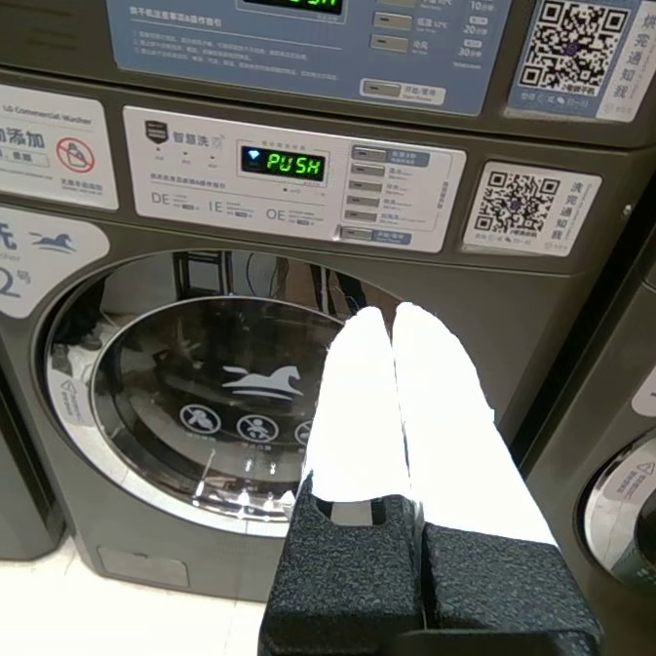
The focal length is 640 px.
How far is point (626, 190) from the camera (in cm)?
54.3
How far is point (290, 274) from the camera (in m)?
0.62
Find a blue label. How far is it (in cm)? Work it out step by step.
Location: (385, 55)
Endpoints: (115, 57), (495, 57)
Apparent size = 495 − 115 = 380 px
Actual size ≈ 27.8 cm
Depth = focal length × actual size / apparent size = 640 × 27.8 / 380 = 46.8 cm
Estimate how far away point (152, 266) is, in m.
0.63
